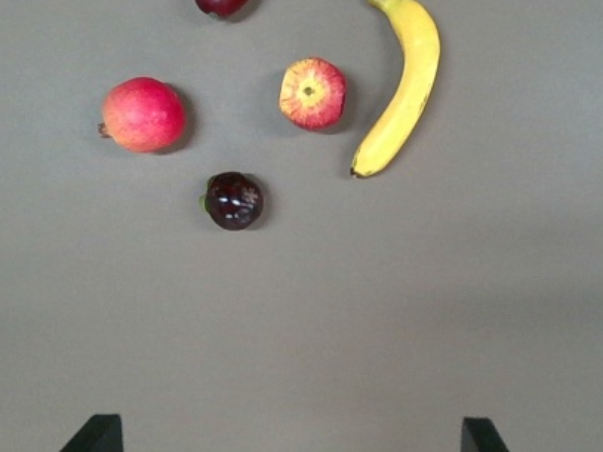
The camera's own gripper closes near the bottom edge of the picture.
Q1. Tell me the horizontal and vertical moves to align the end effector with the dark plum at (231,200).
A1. Left: 87mm, then up: 55mm.

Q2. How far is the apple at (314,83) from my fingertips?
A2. 436mm.

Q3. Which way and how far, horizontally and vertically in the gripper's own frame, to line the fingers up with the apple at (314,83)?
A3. Left: 3mm, then up: 168mm.

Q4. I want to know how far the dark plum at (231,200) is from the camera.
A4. 580mm.

